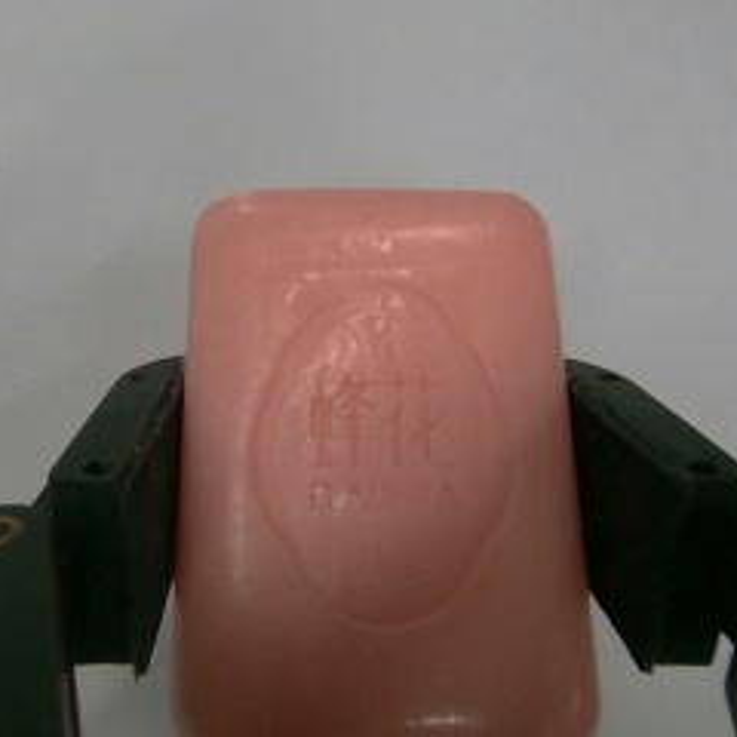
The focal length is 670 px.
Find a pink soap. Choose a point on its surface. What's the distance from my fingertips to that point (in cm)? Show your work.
Where the fingertips would meet: at (351, 413), depth ~ 11.4 cm
Pink soap: at (382, 591), depth ~ 7.7 cm
Ahead = object depth - fingertip depth = 7.7 - 11.4 = -3.7 cm
Right of the fingertips ~ 0.0 cm
Down from the fingertips ~ 1.8 cm
Straight-line distance = sqrt(ahead**2 + right**2 + down**2) = sqrt((-3.7)**2 + 0.0**2 + 1.8**2) = 4.1 cm
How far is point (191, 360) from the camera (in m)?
0.087
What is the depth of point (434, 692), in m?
0.075
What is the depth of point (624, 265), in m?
0.143
